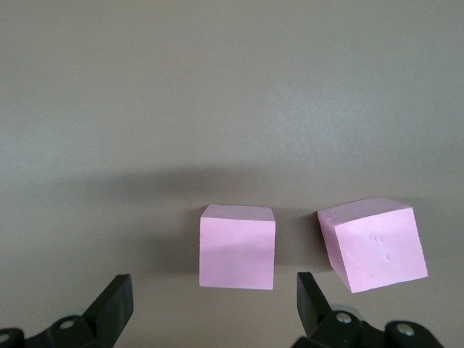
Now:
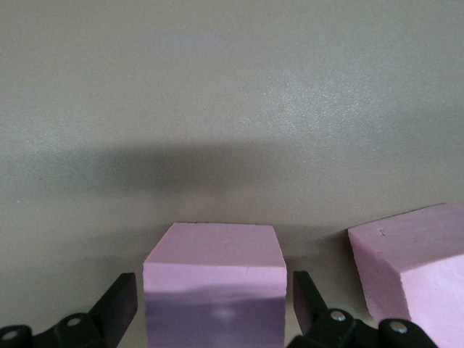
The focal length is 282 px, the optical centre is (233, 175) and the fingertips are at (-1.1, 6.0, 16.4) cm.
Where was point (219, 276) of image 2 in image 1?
[240, 225]
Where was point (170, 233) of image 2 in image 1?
[210, 208]
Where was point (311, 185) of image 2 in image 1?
[294, 183]
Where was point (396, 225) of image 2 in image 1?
[344, 207]
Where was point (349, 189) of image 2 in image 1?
[318, 186]
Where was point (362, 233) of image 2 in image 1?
[324, 212]
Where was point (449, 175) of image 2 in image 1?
[379, 179]
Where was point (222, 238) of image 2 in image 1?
[240, 211]
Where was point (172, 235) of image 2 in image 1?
[211, 209]
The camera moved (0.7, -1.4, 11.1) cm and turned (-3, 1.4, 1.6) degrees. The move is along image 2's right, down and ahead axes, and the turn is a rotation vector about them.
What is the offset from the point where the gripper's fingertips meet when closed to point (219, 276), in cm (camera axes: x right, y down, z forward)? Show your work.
Match in image 1: (240, 225)
Lens distortion: small
Without the rotation = (240, 225) rotated by (3, -1.4, -1.6) degrees = (234, 210)
Disparity in y = 210 − 276 = -66 px
Pixels from centre = 210 − 175 = 35 px
Depth = (focal length × move down − pixels from centre × move ahead) ÷ disparity = (282 × (-1.4) − 35 × 11.1) ÷ (-66) = (-394.8 − 388.5) ÷ (-66) = -783.3 ÷ (-66) = 11.9 cm
Right of the camera = (x − centre x) × depth ÷ focal length = (219 − 233) × 11.9 ÷ 282 = -0.6 cm
Down from the camera = (y − centre y) × depth ÷ focal length = (276 − 175) × 11.9 ÷ 282 = 4.3 cm
From the fingertips = (right, down, depth) − fingertips = (-0.6, 4.3, 11.9) − (-1.1, 6.0, 16.4) = (0.5, -1.7, -4.5) cm
Would the fingertips close on that exact spot? no
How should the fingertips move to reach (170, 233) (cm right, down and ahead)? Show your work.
Match in image 1: (210, 208)
Lens distortion: small
Without the rotation = (210, 208) rotated by (3, -1.4, -1.6) degrees = (204, 194)
Disparity in y = 194 − 233 = -39 px
Pixels from centre = 194 − 175 = 19 px
Depth = (focal length × move down − pixels from centre × move ahead) ÷ disparity = (282 × (-1.4) − 19 × 11.1) ÷ (-39) = (-394.8 − 210.9) ÷ (-39) = -605.7 ÷ (-39) = 15.5 cm
Right of the camera = (x − centre x) × depth ÷ focal length = (170 − 233) × 15.5 ÷ 282 = -3.5 cm
Down from the camera = (y − centre y) × depth ÷ focal length = (233 − 175) × 15.5 ÷ 282 = 3.2 cm
From the fingertips = (right, down, depth) − fingertips = (-3.5, 3.2, 15.5) − (-1.1, 6.0, 16.4) = (-2.4, -2.8, -0.9) cm
Would the fingertips close on that exact spot? no
